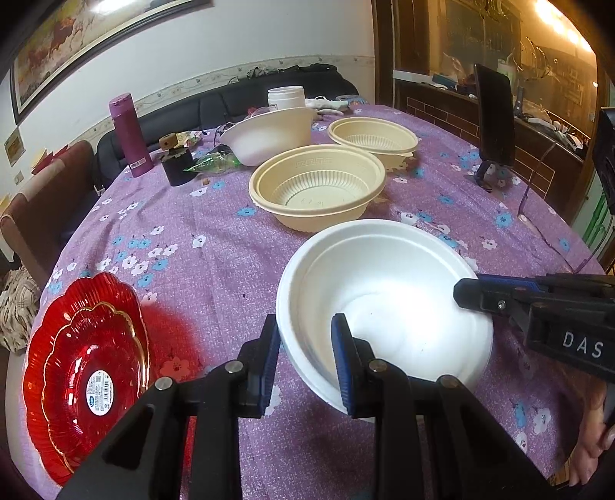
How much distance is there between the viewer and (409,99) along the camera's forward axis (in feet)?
3.579

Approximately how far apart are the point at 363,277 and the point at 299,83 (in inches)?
62.29

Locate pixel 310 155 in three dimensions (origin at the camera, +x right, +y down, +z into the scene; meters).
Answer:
(0.005, -0.136, 0.290)

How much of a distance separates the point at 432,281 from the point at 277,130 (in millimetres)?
254

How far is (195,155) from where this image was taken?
463 millimetres

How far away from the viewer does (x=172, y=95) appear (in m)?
1.147

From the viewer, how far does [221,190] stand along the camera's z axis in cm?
32.3

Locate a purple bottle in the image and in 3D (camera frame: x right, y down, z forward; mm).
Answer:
[126,134], at (-426, -295, 379)

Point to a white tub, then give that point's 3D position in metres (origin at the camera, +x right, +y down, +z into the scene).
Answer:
(286, 98), at (-0.044, -0.349, 0.428)

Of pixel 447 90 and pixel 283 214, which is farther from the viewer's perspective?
pixel 447 90

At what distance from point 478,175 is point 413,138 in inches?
5.11

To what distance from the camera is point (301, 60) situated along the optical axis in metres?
1.261

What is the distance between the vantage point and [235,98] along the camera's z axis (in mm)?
1176

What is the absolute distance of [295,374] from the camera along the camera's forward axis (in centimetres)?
14.7

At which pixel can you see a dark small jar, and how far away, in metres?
(177,169), 0.347 metres

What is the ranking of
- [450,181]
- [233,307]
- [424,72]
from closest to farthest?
[233,307], [450,181], [424,72]

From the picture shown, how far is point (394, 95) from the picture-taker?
4.331 feet

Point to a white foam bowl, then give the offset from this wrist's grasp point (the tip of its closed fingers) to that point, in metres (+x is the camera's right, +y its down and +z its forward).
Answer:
(384, 296), offset (0.058, -0.007, 0.036)

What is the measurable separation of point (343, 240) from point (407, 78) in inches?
56.28

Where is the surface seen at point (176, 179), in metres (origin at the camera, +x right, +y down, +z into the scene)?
(-0.232, -0.142, 0.357)

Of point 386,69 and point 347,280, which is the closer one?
point 347,280

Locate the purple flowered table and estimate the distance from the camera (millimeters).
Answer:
(200, 230), 262 millimeters
